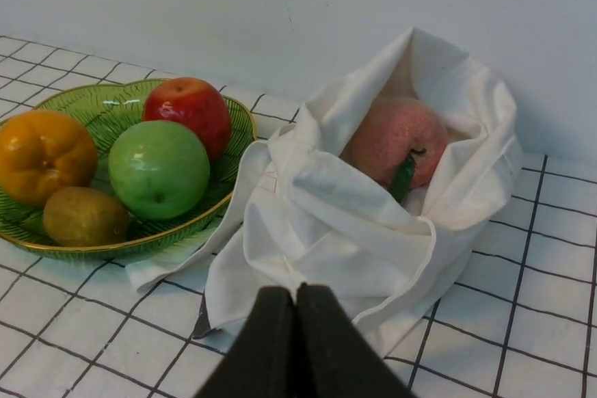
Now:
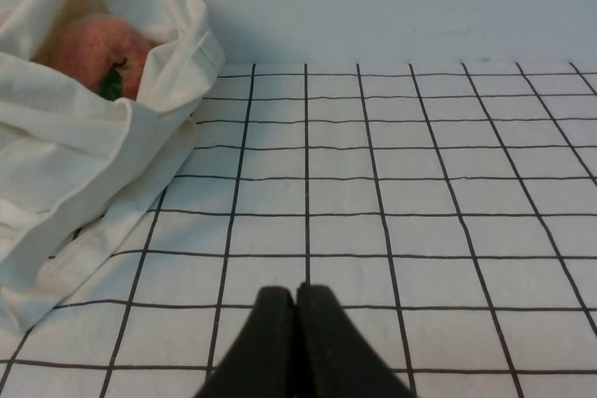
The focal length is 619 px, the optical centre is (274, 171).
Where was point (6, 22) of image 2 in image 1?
[331, 109]
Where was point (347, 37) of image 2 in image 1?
out of view
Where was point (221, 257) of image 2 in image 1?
[489, 396]
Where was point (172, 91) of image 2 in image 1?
[466, 198]
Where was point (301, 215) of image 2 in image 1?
[578, 370]
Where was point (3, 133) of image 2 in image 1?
[317, 226]
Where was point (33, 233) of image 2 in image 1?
hidden
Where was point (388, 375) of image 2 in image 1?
on the gripper
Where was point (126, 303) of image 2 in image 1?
out of view
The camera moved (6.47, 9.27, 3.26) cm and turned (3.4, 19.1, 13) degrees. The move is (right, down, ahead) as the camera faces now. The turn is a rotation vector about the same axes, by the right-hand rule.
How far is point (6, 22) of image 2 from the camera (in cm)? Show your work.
Same point in image 1: (331, 109)
Lens distortion: small
Corrected for the turn = (331, 109) rotated by (-3.4, -19.1, -13) degrees = (112, 157)
Disparity in y = 157 − 22 = 135 px
Pixels from centre = 157 − 171 = -14 px
Depth = (focal length × move down − pixels from centre × move ahead) / disparity = (619 × 9.27 − (-14) × 3.26) / 135 = (5738.13 − (-45.64)) / 135 = 5783.77 / 135 = 42.8 cm
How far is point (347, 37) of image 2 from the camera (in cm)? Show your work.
Same point in image 1: out of view, so can't triangulate
Estimated depth ≈ 58.1 cm
